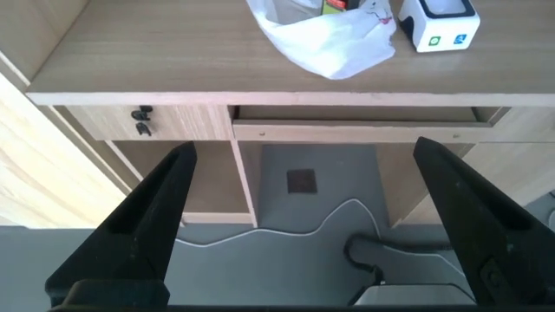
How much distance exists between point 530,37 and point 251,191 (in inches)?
28.25

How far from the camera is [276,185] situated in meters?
1.156

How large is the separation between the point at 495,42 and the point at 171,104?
23.43 inches

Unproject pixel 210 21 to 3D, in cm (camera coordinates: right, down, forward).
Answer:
(-13.0, -28.3, 56.0)

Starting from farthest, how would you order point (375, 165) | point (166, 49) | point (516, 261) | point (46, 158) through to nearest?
point (375, 165), point (46, 158), point (166, 49), point (516, 261)

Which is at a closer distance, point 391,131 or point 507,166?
point 391,131

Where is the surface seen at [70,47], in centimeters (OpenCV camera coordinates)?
(-37.6, -21.6, 52.0)

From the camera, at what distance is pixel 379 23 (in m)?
0.446

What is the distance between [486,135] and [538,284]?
24.15 inches

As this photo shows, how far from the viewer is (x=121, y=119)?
52.7 cm

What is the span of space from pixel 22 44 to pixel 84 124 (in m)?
0.151

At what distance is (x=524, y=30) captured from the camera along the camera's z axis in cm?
54.2

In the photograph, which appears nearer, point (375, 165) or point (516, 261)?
point (516, 261)

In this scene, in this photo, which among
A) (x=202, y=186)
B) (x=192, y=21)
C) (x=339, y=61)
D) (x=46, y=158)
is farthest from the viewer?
(x=202, y=186)

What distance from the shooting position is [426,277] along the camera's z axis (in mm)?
980

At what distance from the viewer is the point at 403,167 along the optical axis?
3.137 ft

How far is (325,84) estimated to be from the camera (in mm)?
459

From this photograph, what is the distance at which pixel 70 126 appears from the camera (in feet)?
1.847

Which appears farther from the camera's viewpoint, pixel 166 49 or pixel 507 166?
pixel 507 166

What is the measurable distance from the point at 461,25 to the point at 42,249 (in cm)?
140.6

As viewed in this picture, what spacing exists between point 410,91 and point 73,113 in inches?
23.15

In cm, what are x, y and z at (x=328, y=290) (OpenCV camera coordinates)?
(17.2, 41.6, 94.3)

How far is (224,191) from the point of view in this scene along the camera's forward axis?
1.024m
